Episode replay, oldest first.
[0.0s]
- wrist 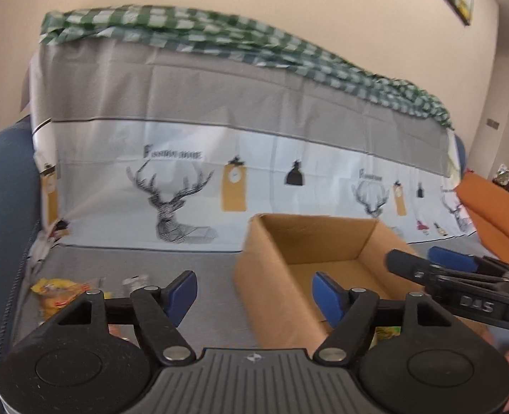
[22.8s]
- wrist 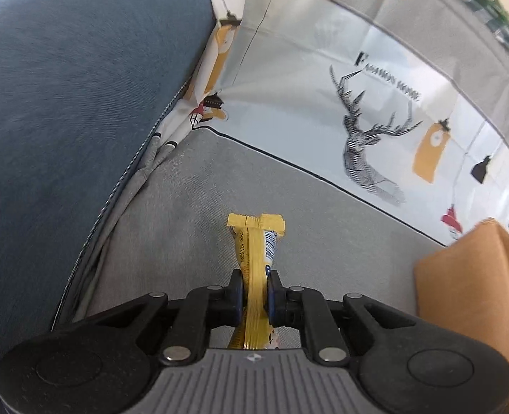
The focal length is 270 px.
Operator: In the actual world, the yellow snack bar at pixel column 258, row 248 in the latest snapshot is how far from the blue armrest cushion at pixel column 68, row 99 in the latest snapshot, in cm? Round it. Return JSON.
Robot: {"estimate_cm": 13}
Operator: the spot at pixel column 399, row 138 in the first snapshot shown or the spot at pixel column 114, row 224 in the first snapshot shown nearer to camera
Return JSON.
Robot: {"estimate": "spot at pixel column 114, row 224 in the first snapshot shown"}
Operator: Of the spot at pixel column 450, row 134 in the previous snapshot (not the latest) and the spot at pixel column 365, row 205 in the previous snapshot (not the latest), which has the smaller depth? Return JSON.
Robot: {"estimate": "spot at pixel column 365, row 205 in the previous snapshot (not the latest)"}
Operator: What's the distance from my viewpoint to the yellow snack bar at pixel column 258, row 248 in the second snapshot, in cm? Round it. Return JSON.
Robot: {"estimate_cm": 15}
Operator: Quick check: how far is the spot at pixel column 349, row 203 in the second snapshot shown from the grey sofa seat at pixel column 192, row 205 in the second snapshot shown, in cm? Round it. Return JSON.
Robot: {"estimate_cm": 20}
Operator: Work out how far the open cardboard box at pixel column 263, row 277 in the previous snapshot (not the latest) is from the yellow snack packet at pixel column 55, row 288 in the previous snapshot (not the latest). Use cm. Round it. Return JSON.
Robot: {"estimate_cm": 28}
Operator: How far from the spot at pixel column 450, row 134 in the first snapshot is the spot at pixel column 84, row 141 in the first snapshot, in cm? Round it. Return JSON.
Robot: {"estimate_cm": 155}
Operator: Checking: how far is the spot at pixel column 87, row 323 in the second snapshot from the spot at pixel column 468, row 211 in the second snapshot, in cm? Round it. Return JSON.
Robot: {"estimate_cm": 65}
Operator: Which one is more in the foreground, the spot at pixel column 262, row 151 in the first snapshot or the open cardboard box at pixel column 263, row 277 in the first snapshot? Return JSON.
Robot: {"estimate": "open cardboard box at pixel column 263, row 277 in the first snapshot"}
